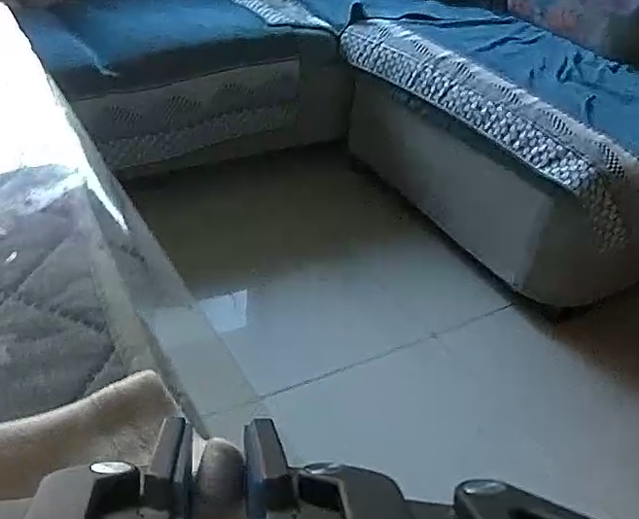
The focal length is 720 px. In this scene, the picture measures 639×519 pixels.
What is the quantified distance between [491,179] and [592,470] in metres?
0.578

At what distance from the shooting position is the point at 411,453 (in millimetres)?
1086

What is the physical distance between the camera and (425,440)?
111.3 cm

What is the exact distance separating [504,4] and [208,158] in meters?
0.909

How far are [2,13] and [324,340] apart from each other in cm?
87.2

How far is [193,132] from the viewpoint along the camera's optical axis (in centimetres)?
153.7

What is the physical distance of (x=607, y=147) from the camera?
3.851ft

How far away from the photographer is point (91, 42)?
4.680ft

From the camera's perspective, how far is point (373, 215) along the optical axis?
1.636 meters

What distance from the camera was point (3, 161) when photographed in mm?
316

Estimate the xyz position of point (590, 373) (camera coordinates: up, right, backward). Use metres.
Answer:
(-0.211, 0.515, -1.275)

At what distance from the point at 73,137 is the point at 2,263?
11.2 centimetres

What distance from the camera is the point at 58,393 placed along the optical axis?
0.204 metres

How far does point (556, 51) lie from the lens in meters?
1.549

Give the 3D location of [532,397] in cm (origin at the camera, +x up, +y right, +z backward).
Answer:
(-24.1, 37.9, -121.4)

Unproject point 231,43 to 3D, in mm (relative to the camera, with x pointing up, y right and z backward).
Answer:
(465, -181, -1487)

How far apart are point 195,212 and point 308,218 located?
24.8 centimetres
